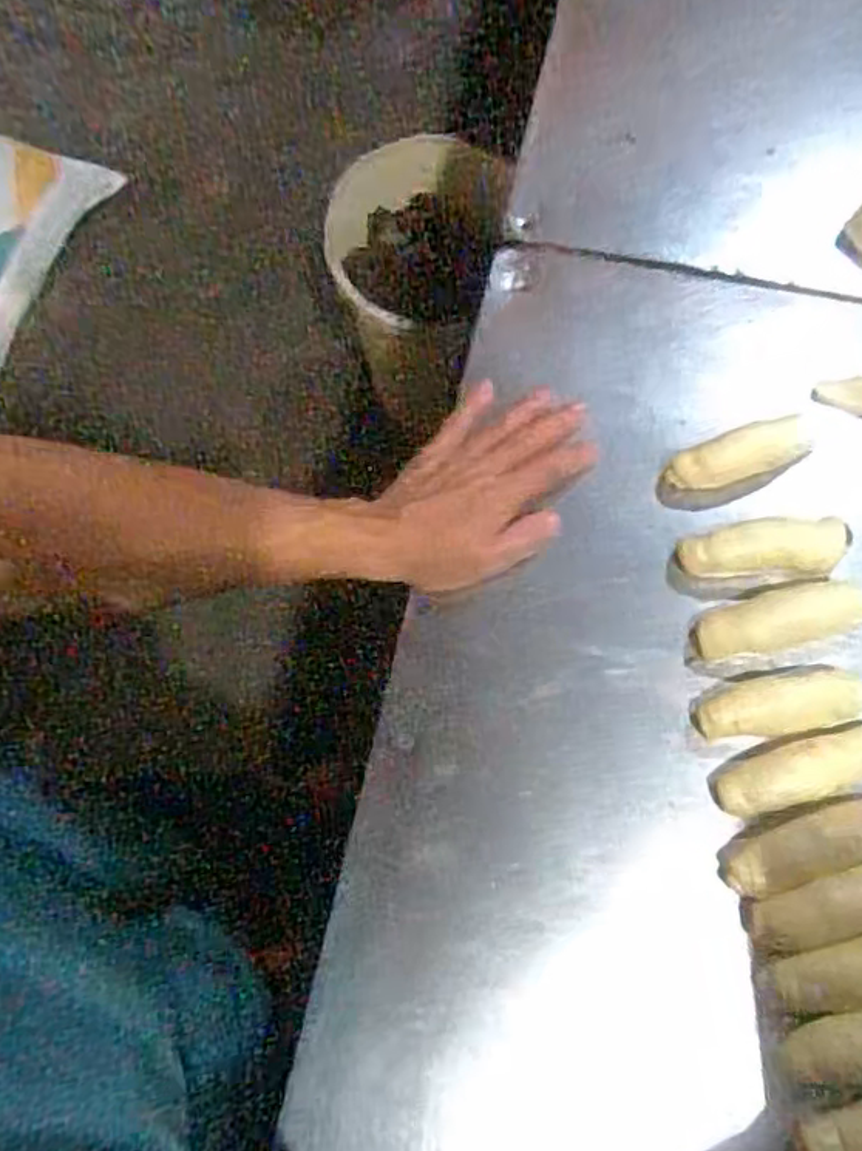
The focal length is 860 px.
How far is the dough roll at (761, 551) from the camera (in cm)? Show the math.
Edges: (672, 556), (850, 543)
True size ≈ 11.2 cm
Size in the image = sqrt((850 - 672)^2 + (556 - 543)^2) = 178 px
Depth = focal length * true size / size in the image = 860 * 11.2 / 178 = 54.1 cm
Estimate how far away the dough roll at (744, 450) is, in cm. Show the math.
Edges: (660, 479), (811, 436)
True size ≈ 10.2 cm
Size in the image = sqrt((811 - 660)^2 + (479 - 436)^2) = 157 px
Depth = focal length * true size / size in the image = 860 * 10.2 / 157 = 55.9 cm
